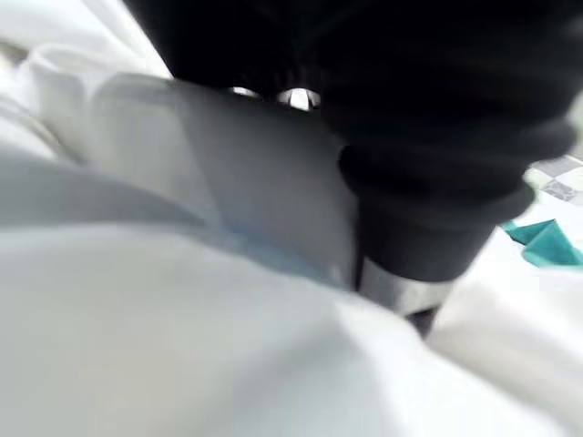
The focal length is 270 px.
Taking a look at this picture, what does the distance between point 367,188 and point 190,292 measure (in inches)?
2.30

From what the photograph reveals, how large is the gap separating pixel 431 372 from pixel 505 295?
0.203ft

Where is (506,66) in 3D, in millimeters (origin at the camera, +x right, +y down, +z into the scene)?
(31, -24, 41)

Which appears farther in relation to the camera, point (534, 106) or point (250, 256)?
point (250, 256)

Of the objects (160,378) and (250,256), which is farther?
(250,256)

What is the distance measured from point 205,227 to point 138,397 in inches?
2.02

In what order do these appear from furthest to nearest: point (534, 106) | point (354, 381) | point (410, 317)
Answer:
point (410, 317) → point (354, 381) → point (534, 106)

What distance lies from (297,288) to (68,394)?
60 mm

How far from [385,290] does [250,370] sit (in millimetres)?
43

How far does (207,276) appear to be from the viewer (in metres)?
0.084

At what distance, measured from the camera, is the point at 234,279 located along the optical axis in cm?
8.4

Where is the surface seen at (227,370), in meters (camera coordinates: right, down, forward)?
(-0.018, 0.037, 0.070)

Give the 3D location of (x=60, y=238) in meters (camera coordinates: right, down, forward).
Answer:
(-0.076, 0.004, 0.088)

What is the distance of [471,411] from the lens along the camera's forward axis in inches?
3.11

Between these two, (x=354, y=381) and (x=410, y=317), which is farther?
(x=410, y=317)

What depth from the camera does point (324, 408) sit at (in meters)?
0.065

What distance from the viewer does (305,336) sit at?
75 millimetres

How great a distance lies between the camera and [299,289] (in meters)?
0.083

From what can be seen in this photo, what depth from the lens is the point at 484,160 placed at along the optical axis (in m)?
0.051

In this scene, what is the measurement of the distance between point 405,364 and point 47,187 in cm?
12.9

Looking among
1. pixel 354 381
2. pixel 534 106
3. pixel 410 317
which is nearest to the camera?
pixel 534 106

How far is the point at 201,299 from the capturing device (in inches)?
3.17

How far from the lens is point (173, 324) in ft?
0.249
